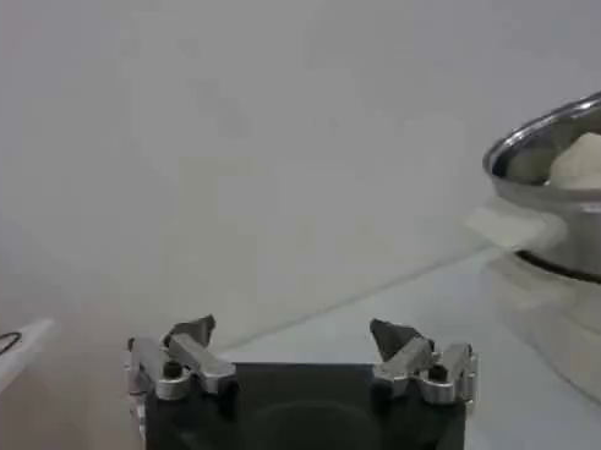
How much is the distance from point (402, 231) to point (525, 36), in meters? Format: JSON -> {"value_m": 0.326}
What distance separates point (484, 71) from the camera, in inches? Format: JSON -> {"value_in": 23.5}
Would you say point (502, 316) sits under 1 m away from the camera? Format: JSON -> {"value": true}
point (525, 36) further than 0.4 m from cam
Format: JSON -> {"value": true}
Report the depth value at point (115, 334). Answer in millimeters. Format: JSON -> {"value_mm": 702}
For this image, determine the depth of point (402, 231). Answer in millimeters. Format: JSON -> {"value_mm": 671}
